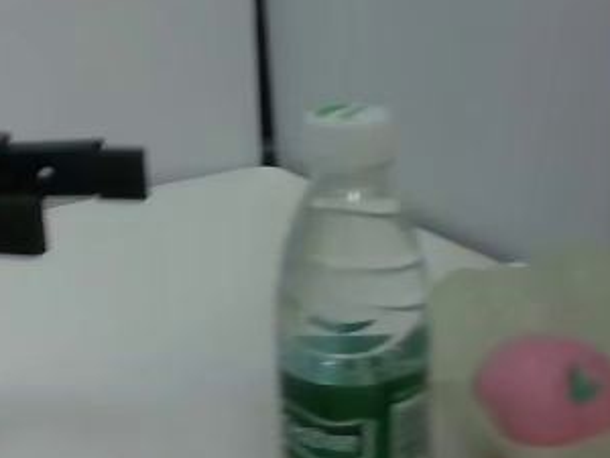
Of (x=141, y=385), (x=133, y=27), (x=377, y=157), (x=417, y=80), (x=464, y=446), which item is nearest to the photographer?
(x=377, y=157)

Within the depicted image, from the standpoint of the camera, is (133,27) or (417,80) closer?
(417,80)

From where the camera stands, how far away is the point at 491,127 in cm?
79.5

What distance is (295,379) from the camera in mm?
463

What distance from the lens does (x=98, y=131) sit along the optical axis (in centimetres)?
97.4

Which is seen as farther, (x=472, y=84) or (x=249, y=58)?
(x=249, y=58)

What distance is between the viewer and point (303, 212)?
1.520 feet

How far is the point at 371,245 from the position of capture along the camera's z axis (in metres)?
0.453

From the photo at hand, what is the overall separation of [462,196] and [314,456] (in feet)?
1.311

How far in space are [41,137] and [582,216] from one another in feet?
1.416

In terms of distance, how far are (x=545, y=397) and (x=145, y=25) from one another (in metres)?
0.552

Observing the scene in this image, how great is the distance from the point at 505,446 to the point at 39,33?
575mm

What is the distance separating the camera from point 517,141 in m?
0.776

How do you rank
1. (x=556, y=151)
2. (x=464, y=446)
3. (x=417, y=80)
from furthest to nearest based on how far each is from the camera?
1. (x=417, y=80)
2. (x=556, y=151)
3. (x=464, y=446)

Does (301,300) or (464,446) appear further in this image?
(464,446)

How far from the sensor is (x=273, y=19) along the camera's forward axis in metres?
1.013

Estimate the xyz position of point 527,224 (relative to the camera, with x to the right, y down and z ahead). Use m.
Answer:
(0.139, -0.003, 0.785)

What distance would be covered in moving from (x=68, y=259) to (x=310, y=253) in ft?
1.391

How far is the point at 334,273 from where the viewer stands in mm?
452

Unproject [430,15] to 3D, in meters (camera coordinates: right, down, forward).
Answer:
(0.083, -0.142, 0.823)

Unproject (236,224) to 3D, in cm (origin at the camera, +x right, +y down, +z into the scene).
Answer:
(-5.0, -0.3, 90.2)

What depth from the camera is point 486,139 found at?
31.58 inches

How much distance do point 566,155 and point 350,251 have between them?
0.321 meters
